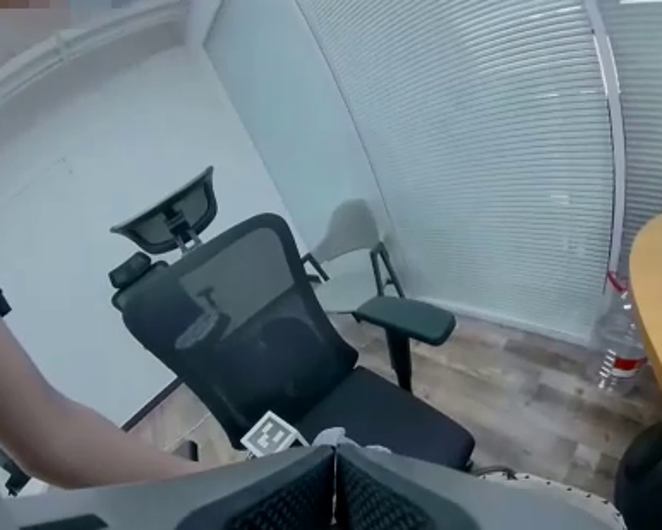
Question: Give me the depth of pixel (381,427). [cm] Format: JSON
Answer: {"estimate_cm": 56.9}

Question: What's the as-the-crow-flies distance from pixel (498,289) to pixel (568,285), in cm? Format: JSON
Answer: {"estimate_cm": 34.8}

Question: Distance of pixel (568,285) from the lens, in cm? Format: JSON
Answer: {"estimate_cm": 87.0}

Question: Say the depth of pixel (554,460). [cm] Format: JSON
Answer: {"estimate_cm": 55.8}

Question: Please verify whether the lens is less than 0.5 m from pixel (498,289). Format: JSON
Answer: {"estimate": false}

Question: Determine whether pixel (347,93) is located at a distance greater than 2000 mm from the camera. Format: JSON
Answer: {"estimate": false}

